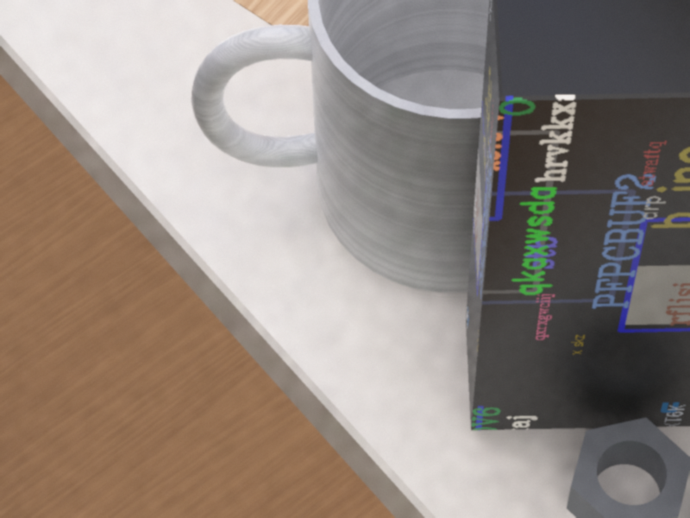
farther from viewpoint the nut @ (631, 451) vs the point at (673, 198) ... nut @ (631, 451)
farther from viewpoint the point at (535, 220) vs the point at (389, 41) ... point at (389, 41)
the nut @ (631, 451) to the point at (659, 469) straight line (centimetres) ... 1.0
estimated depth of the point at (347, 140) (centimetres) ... 60.8
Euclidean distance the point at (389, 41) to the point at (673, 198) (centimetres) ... 17.8
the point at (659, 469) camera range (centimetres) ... 61.8
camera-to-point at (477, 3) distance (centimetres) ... 66.1
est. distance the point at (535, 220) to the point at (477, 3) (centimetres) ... 15.4
